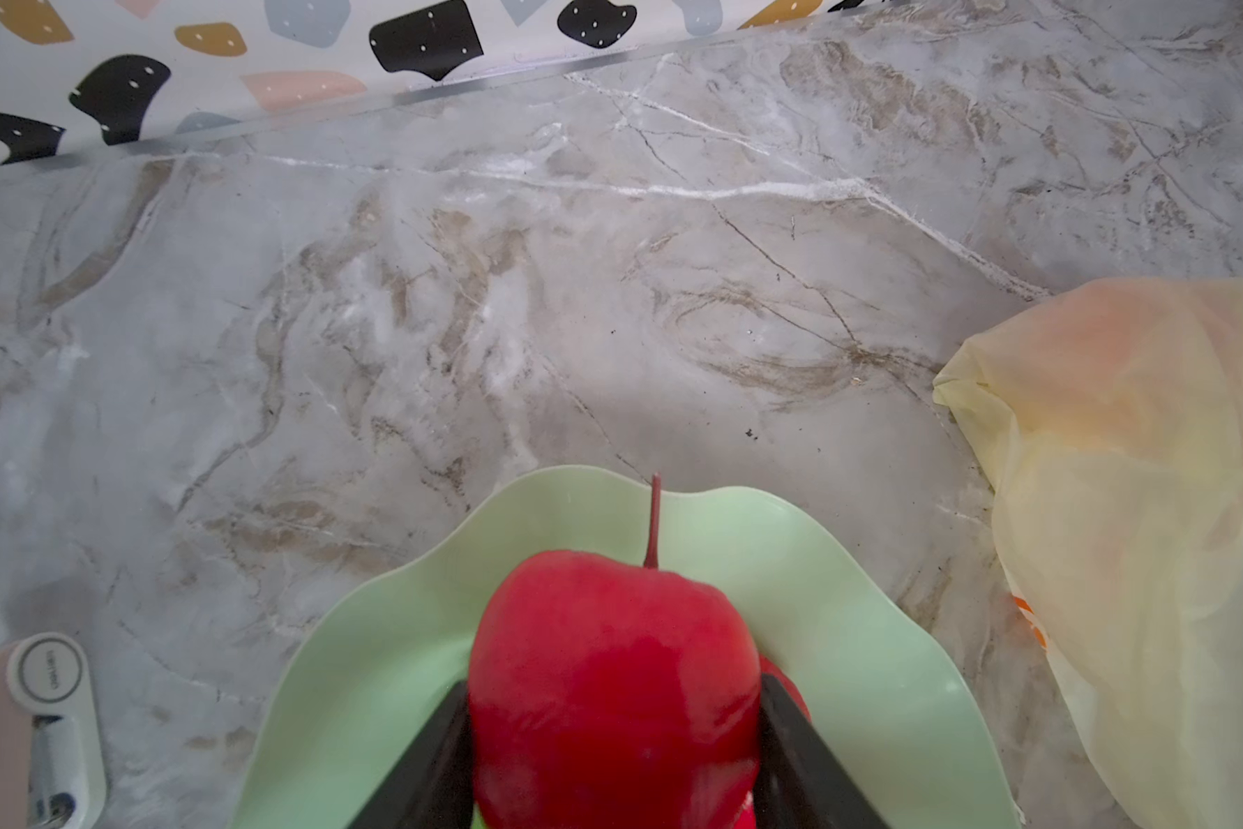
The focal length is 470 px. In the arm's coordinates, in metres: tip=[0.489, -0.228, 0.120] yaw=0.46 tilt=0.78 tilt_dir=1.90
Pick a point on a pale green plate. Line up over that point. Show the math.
Pale green plate: at (381, 658)
Spot straight below the gripper: (609, 701)
Offset right in the picture ≈ -0.060 m
Offset up in the picture ≈ 0.003 m
Picture right, in the arm's axes = (cos(yaw), sin(yaw)) = (cos(0.46), sin(0.46)) = (0.896, 0.444)
Picture up, in the arm's axes = (-sin(yaw), cos(yaw)) = (-0.444, 0.896)
Move = offset right × picture right + offset up × picture up = -0.060 × (0.896, 0.444) + 0.003 × (-0.444, 0.896) = (-0.055, -0.024) m
Target = tip + move = (0.489, -0.228) + (-0.055, -0.024) = (0.434, -0.252) m
Distance to move = √((-0.055)² + (-0.024)²) = 0.060 m
Lined up to begin with (within 0.02 m)? 0.060 ≥ 0.02, so no
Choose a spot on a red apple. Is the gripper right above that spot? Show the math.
Red apple: at (614, 664)
Spot straight below the gripper: (609, 701)
Offset right in the picture ≈ -0.003 m
Offset up in the picture ≈ 0.009 m
Picture right, in the arm's axes = (cos(yaw), sin(yaw)) = (cos(0.46), sin(0.46)) = (0.896, 0.444)
Picture up, in the arm's axes = (-sin(yaw), cos(yaw)) = (-0.444, 0.896)
Move = offset right × picture right + offset up × picture up = -0.003 × (0.896, 0.444) + 0.009 × (-0.444, 0.896) = (-0.007, 0.007) m
Target = tip + move = (0.489, -0.228) + (-0.007, 0.007) = (0.482, -0.221) m
Distance to move = √((-0.007)² + 0.007²) = 0.010 m
Lined up (within 0.02 m)? 0.010 < 0.02, so yes
